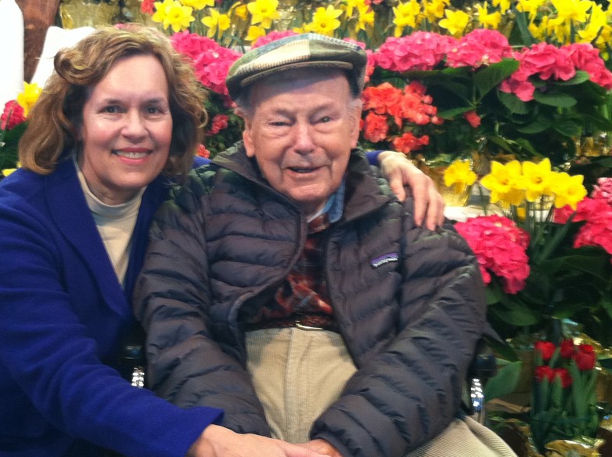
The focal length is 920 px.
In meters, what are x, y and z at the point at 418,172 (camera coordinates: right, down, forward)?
(0.20, -0.10, 1.65)

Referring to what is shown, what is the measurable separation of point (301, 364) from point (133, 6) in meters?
1.85

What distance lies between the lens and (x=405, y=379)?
4.50ft

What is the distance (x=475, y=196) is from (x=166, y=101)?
142cm

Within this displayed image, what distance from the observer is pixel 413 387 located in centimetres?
137

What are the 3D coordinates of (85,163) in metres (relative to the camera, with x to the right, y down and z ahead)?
(-0.36, -0.11, 1.49)

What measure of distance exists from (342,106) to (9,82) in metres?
1.32

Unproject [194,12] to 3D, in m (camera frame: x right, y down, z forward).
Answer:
(-0.34, -0.67, 2.80)

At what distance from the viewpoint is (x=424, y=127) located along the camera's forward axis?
93.1 inches

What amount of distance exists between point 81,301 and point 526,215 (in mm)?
1007

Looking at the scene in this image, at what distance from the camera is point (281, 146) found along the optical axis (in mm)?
1521

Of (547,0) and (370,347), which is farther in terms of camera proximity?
(547,0)

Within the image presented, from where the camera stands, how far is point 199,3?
102 inches

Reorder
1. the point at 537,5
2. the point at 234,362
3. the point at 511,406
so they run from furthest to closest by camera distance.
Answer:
the point at 537,5, the point at 511,406, the point at 234,362

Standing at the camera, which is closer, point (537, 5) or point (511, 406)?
point (511, 406)

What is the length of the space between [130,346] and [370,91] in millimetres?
1122

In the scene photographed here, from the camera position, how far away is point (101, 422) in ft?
4.20

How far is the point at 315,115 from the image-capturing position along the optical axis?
153 cm

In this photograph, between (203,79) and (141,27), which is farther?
(203,79)

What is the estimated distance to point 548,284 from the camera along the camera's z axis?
196cm

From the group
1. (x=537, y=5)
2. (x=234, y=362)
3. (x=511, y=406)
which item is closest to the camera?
(x=234, y=362)

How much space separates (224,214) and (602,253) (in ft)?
2.79

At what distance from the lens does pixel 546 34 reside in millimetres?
2691
